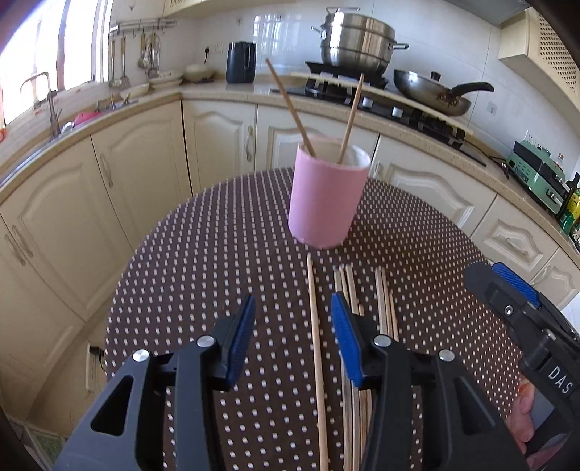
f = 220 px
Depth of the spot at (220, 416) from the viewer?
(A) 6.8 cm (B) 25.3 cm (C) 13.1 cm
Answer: C
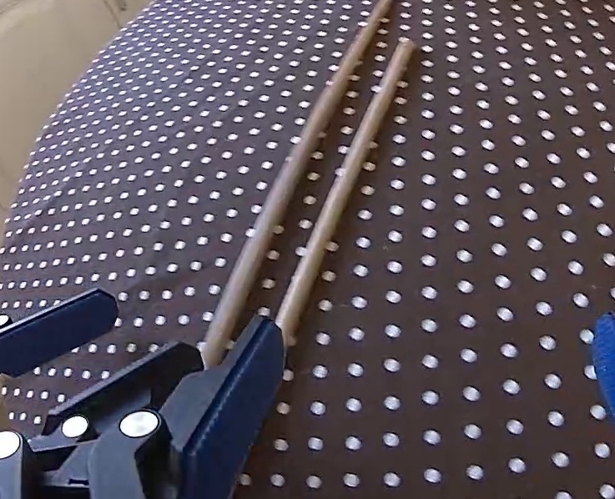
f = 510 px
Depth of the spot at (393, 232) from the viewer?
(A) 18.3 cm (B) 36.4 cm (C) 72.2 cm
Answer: A
